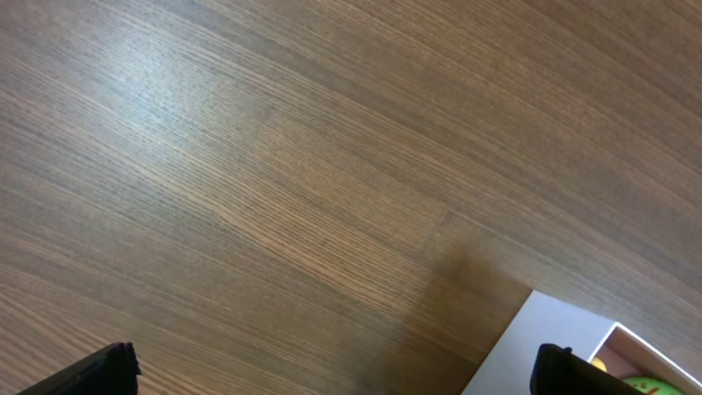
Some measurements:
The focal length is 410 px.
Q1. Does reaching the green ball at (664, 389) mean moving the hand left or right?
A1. right

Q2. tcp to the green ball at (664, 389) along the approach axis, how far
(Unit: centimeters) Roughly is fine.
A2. 16 cm

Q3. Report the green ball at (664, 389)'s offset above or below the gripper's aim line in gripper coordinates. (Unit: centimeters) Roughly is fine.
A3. 20 cm down

